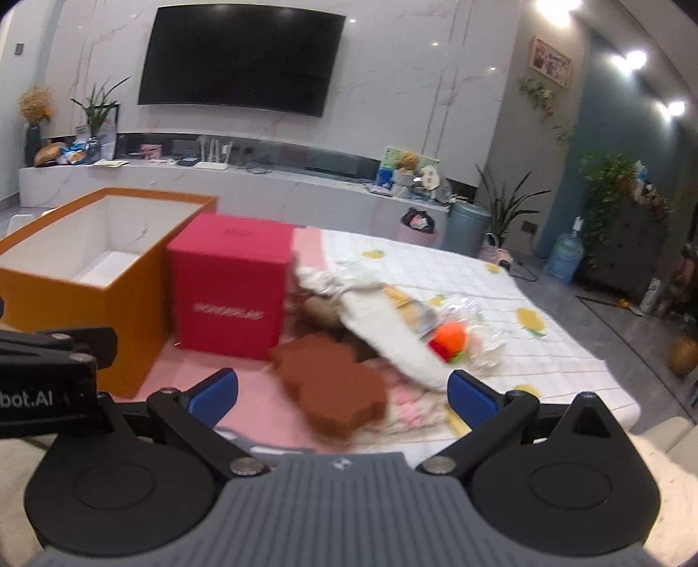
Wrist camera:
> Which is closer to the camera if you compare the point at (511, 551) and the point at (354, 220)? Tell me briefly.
That would be the point at (511, 551).
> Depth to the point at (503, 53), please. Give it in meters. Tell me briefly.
It's about 1.63m away.
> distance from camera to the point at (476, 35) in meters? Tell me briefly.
Roughly 1.56m.
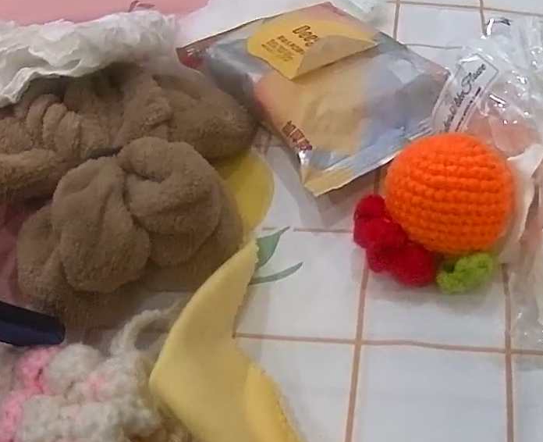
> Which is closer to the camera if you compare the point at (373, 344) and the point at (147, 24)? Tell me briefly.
That would be the point at (373, 344).
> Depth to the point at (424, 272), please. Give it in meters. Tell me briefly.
It's about 0.19m away.
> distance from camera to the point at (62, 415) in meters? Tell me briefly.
Roughly 0.15m.
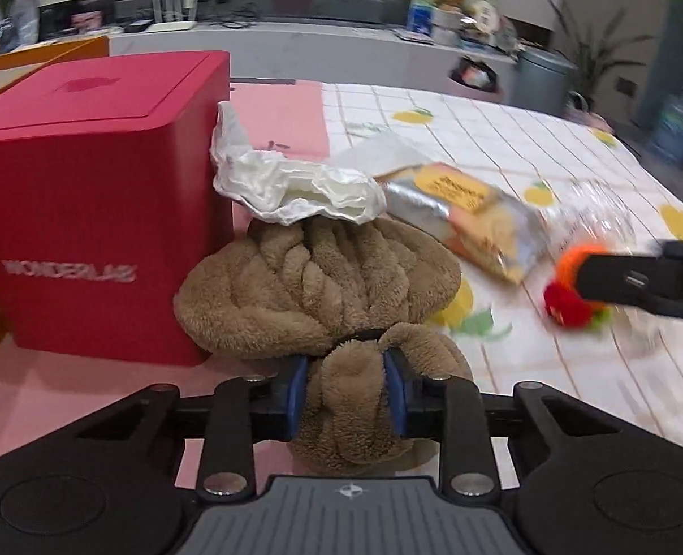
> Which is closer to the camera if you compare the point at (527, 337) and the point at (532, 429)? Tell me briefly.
That would be the point at (532, 429).
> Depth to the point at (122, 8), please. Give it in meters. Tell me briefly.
It's about 1.46m away.
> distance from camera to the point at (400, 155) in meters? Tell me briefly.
Roughly 0.37m.
